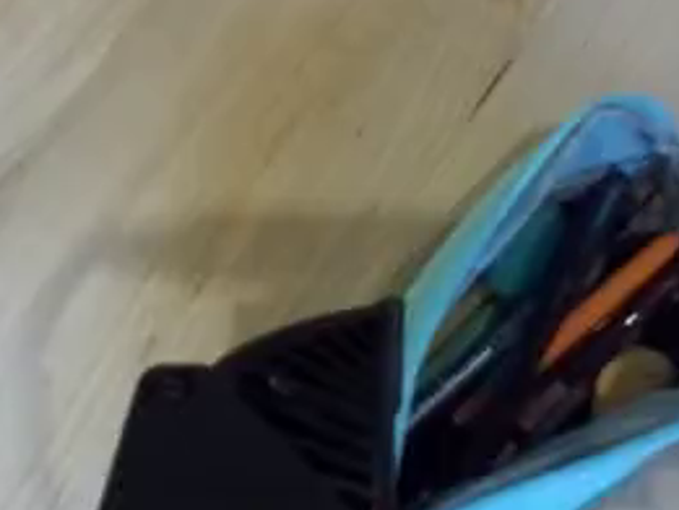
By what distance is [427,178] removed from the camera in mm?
389

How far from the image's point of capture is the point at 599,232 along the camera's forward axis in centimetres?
35.6

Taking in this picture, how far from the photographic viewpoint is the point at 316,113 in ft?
1.28

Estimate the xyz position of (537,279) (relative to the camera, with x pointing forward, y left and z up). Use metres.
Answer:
(0.356, -0.075, -0.009)

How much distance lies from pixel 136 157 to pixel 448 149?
127 millimetres

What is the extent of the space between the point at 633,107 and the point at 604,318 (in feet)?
0.28

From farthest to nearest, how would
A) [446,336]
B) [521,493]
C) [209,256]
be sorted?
1. [209,256]
2. [446,336]
3. [521,493]

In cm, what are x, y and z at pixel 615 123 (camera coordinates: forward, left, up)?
(30.4, -9.0, 4.3)

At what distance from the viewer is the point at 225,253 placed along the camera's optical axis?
384 millimetres

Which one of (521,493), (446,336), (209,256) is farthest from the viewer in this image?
(209,256)

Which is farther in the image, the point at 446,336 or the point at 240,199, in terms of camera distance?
the point at 240,199

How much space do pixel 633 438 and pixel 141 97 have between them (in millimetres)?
234

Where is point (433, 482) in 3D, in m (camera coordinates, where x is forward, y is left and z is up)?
(0.334, -0.034, -0.081)

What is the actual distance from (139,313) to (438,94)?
150mm

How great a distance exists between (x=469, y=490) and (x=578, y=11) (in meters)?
0.22

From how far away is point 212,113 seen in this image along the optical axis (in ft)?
1.28

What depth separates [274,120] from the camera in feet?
1.28

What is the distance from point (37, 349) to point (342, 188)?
0.444 feet

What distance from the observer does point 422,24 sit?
39.6 cm

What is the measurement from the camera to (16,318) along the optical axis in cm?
38.1

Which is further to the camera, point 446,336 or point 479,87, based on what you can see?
point 479,87

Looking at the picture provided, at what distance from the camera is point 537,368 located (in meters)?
0.34

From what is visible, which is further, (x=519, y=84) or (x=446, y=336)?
(x=519, y=84)
